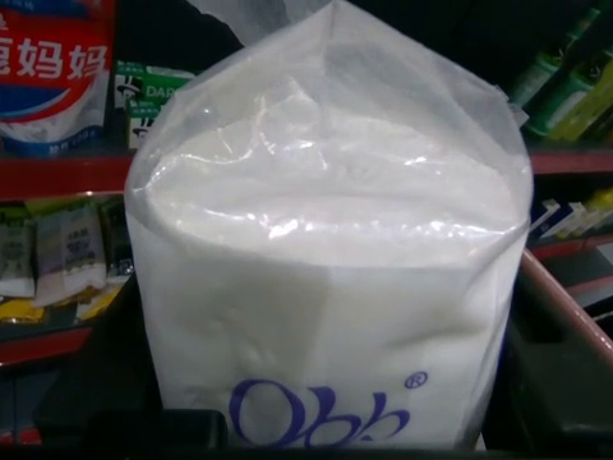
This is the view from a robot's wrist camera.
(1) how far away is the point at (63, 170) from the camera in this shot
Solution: 381 millimeters
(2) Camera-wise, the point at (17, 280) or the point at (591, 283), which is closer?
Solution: the point at (17, 280)
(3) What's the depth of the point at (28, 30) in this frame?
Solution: 300 millimeters
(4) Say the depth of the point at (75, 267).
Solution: 653 millimeters
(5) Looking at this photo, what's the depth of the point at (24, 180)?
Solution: 370 millimeters
